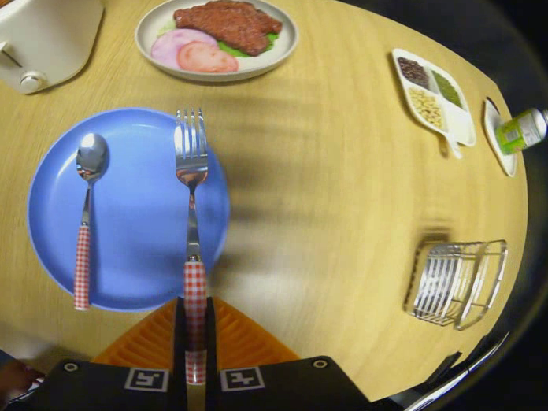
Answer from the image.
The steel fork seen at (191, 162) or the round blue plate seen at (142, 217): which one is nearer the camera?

the steel fork

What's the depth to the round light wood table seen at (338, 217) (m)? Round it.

0.26 m

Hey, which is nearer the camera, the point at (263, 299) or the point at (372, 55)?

the point at (263, 299)

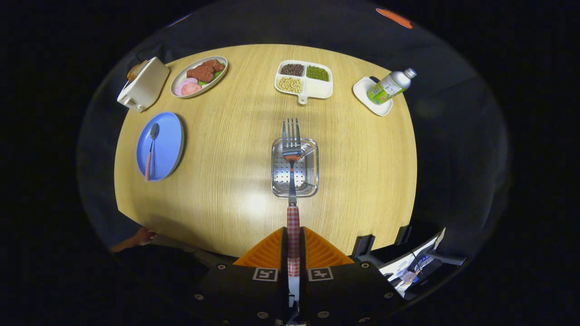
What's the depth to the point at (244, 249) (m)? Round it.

0.32 m

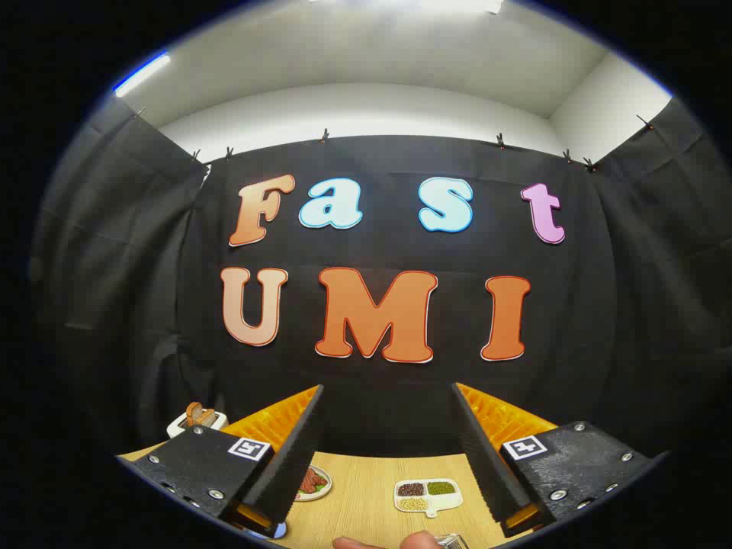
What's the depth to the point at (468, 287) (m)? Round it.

0.77 m

